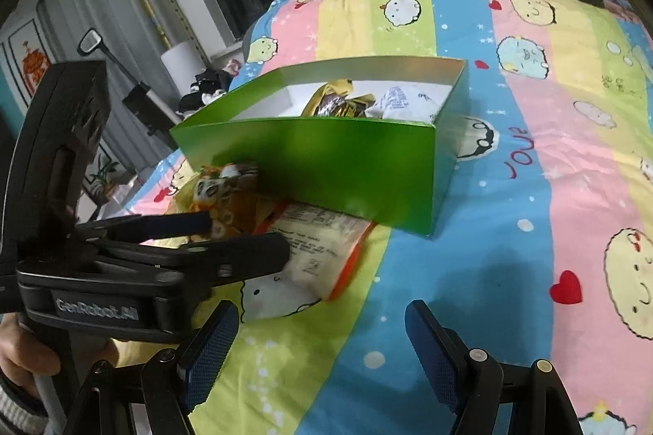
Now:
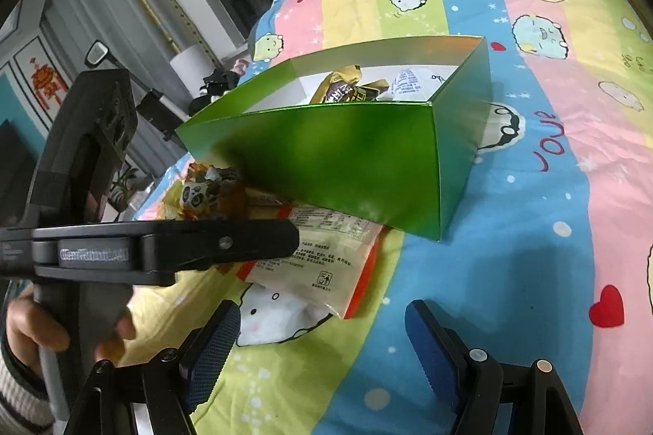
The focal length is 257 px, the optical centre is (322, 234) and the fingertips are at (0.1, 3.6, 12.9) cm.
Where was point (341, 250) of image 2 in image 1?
[330, 243]
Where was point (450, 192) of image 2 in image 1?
[438, 196]
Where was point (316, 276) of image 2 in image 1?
[307, 263]
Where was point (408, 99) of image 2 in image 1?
[397, 116]
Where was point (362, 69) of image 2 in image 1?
[353, 83]
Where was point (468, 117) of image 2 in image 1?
[451, 131]
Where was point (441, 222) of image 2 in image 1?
[431, 222]
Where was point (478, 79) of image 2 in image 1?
[460, 96]
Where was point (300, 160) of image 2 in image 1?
[292, 165]
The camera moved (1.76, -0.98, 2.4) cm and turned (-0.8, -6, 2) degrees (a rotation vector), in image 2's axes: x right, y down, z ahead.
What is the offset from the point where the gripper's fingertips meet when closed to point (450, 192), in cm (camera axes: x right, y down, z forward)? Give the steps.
Same point in image 1: (438, 196)
Lens distortion: too large to triangulate
Depth by eye: about 11.2 cm
Right of the camera: about 6.2 cm
Down from the camera: about -2.0 cm
From the fingertips = (right, down, depth) - fingertips = (6.2, -2.0, 11.2) - (0.1, 3.6, 12.9) = (6.1, -5.6, -1.7) cm
Between the fingers? no
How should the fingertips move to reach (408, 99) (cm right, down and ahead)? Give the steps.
Same point in image 1: (397, 116)
Lens distortion: too large to triangulate
Depth by eye: about 15.9 cm
Right of the camera: about 6.2 cm
Down from the camera: about -9.7 cm
From the fingertips = (right, down, depth) - fingertips = (6.2, -9.7, 15.9) - (0.1, 3.6, 12.9) = (6.1, -13.3, 3.0) cm
Between the fingers? no
